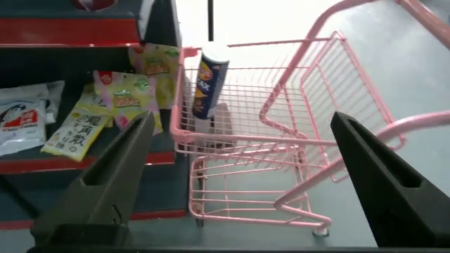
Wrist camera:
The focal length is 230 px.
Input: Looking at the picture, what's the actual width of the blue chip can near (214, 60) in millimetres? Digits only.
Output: 67
